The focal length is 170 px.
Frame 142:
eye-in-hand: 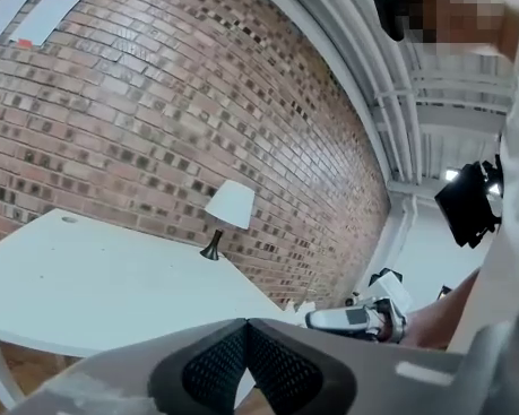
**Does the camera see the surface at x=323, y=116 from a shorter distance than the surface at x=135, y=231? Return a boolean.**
False

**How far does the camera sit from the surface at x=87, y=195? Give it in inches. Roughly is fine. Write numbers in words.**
Nineteen inches.

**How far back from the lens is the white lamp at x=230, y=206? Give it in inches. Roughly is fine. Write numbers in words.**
Twenty-eight inches.

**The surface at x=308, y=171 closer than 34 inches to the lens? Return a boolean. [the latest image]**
False

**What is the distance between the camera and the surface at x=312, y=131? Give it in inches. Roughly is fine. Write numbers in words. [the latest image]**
Forty-seven inches.

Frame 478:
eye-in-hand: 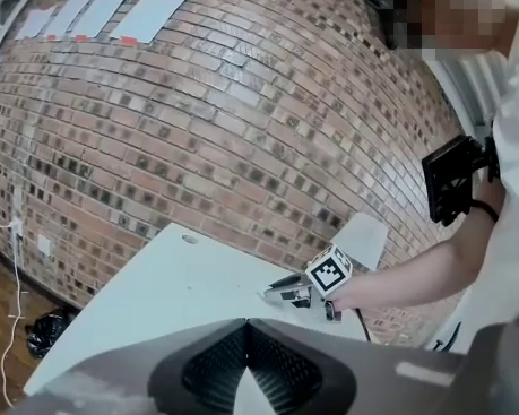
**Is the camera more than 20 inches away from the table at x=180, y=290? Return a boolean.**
False

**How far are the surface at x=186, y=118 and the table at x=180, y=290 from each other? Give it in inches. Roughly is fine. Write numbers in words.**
Twenty-two inches.

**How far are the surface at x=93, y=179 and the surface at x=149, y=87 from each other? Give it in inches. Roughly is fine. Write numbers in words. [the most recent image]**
Sixteen inches.

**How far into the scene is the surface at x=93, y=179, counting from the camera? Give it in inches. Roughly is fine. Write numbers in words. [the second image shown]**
Nineteen inches.

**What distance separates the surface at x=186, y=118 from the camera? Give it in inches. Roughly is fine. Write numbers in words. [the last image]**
Twenty-two inches.

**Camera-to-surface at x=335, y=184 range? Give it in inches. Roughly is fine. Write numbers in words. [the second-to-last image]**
Fifty-nine inches.

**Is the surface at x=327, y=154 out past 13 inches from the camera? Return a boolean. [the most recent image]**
True

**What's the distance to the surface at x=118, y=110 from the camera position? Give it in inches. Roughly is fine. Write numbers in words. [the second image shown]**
Nineteen inches.

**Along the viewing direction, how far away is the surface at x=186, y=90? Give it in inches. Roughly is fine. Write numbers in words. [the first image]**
Twenty-six inches.

